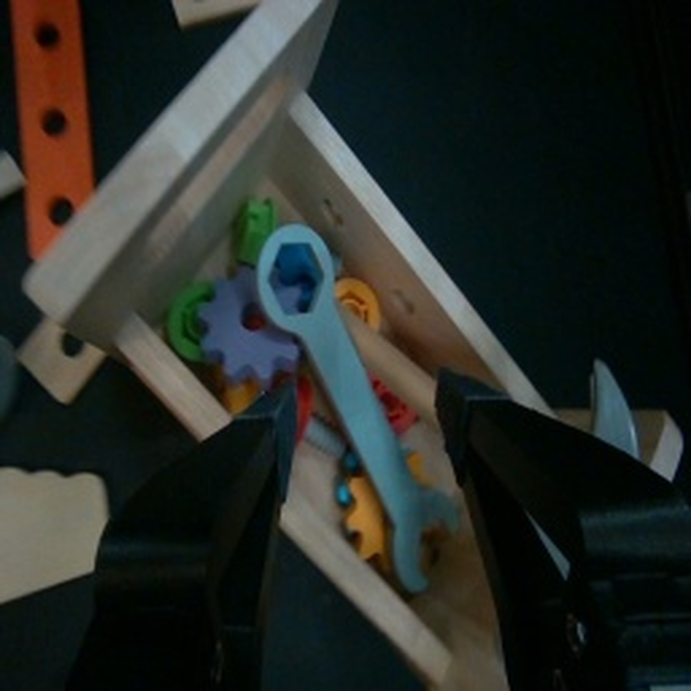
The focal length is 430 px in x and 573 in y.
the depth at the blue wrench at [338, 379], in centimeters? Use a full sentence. In this image, the depth of the blue wrench at [338, 379] is roughly 19.7 cm.
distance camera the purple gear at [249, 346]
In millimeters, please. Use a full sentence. The purple gear at [249, 346] is at a depth of 186 mm.
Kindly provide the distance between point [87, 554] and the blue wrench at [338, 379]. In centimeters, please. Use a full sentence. A straight line from point [87, 554] to the blue wrench at [338, 379] would be 13.3 cm long.
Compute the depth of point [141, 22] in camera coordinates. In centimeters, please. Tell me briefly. Measured from the camera, point [141, 22] is 22.8 cm away.
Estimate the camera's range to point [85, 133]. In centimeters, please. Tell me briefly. The distance between the lens and point [85, 133] is 20.9 cm.
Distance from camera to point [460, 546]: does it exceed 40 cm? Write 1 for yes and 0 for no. 0
